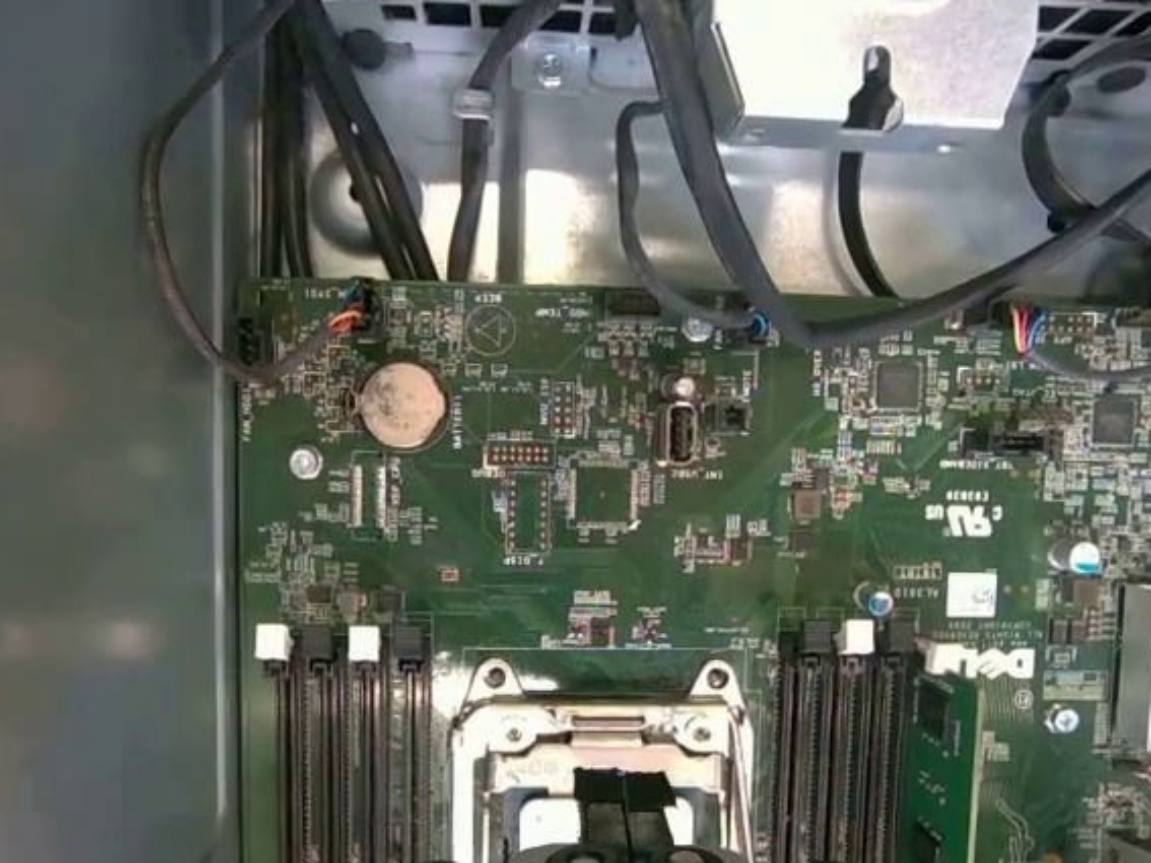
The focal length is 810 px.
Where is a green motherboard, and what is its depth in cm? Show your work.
Location: (579, 492)
Edge pixels: (242, 605), (1121, 628)
Apparent size = √((1121 − 242)² + (628 − 605)²) = 879 px
Actual size ≈ 22.9 cm
Depth = focal length × actual size ÷ apparent size = 810 × 22.9 ÷ 879 = 21.1 cm
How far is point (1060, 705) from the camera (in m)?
0.21
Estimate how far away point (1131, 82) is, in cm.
21.4
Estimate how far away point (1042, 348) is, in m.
0.21
